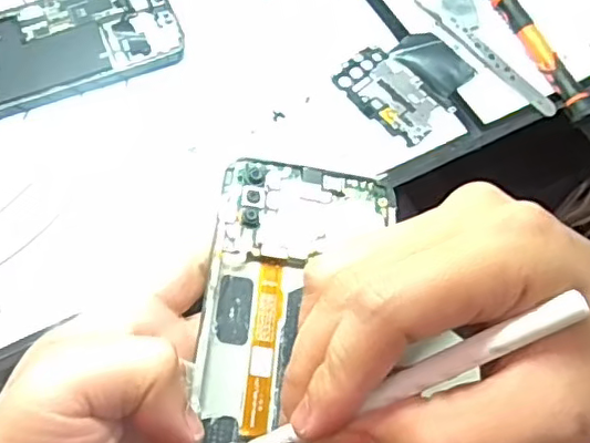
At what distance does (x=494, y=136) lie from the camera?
1.264 feet

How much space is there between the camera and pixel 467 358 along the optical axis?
192 millimetres

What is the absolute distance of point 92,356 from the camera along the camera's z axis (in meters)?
0.200

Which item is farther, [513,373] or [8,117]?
[8,117]

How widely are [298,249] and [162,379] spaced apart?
79mm

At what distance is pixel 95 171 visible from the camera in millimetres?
340

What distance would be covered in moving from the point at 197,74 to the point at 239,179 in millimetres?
129

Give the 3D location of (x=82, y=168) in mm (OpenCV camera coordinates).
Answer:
(-117, -29, 340)

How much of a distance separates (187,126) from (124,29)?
7.2cm

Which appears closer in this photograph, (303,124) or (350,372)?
(350,372)

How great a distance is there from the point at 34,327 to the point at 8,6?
0.206m

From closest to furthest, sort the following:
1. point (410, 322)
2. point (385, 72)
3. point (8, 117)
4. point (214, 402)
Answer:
point (410, 322) → point (214, 402) → point (8, 117) → point (385, 72)

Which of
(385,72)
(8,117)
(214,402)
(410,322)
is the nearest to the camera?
(410,322)

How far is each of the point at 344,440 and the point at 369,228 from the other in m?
0.093

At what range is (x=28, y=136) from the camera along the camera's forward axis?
34.1cm

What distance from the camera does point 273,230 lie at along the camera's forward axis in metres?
0.256

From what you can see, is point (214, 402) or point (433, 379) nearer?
point (433, 379)

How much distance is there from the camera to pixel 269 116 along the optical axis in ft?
1.201

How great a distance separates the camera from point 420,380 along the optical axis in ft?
0.644

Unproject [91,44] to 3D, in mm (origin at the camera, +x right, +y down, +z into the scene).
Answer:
(-120, -105, 360)

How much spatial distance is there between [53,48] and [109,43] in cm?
3.3

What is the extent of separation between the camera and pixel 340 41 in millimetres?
391

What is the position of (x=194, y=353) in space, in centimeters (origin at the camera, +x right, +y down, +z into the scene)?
(-3.7, 4.8, 23.3)
